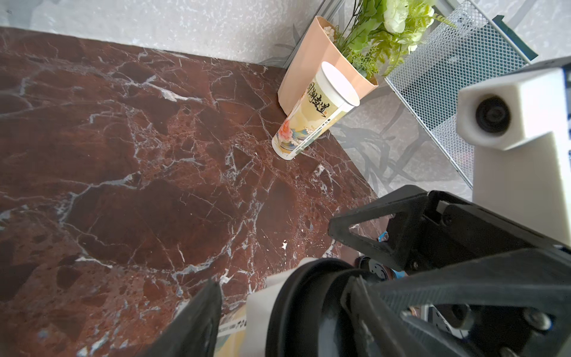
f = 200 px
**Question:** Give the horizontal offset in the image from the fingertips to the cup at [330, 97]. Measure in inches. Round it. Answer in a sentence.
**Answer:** Measured sideways from the fingers, the position of the cup at [330, 97] is 3 inches to the right.

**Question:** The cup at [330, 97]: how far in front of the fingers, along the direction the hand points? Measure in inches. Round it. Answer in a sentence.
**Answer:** Projected onto the approach axis, the distance from the fingertips to the cup at [330, 97] comes to 11 inches.

